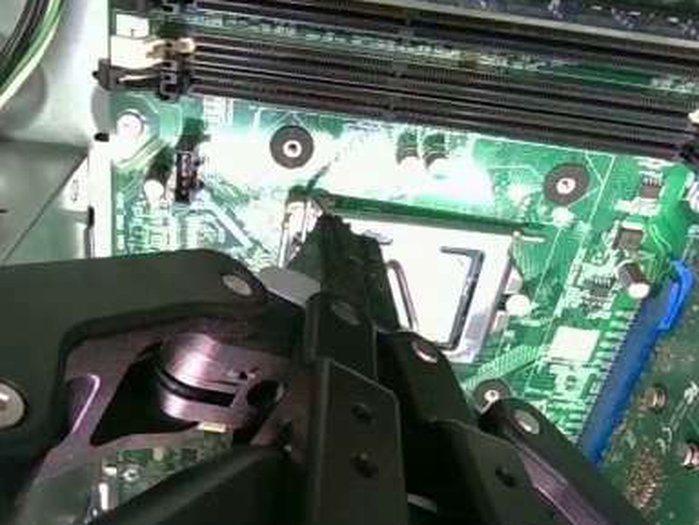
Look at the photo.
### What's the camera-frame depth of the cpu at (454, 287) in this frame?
21.4 cm

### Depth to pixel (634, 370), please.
22.2 cm

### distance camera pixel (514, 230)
20.7 cm

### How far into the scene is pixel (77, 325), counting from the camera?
8.3 cm

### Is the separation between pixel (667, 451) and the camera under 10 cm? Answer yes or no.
No

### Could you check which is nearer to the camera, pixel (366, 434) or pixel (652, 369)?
Pixel (366, 434)

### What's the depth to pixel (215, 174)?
20.0 cm

